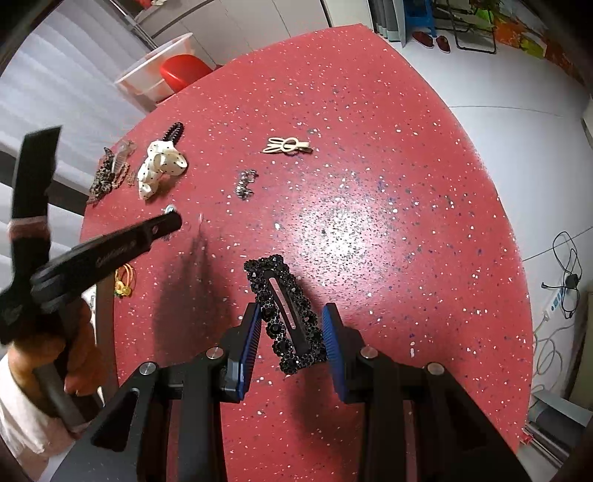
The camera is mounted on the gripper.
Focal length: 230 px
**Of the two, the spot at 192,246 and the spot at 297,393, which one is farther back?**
the spot at 192,246

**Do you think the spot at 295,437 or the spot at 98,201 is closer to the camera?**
the spot at 295,437

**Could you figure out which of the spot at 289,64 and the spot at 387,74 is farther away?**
the spot at 289,64

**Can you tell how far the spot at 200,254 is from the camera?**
22.8 cm

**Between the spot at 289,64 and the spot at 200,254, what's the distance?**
31.3 cm

